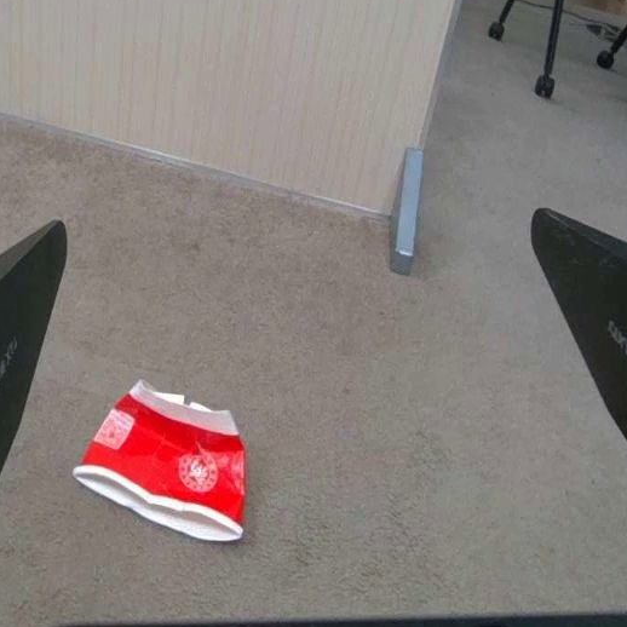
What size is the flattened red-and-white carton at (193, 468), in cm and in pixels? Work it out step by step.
Real span ≈ 15.6 cm
Edges: (97, 430), (246, 489)
Apparent span = √((246 − 97)² + (489 − 430)²) = 160 px
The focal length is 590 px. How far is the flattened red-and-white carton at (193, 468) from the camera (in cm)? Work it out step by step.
Distance = focal length × real span ÷ apparent span = 590 × 15.6 ÷ 160 = 57.5 cm
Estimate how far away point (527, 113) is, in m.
1.649
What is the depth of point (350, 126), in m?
1.000
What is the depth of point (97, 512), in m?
0.550
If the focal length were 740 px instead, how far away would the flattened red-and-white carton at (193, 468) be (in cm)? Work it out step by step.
Distance = focal length × real span ÷ apparent span = 740 × 15.6 ÷ 160 = 72.2 cm
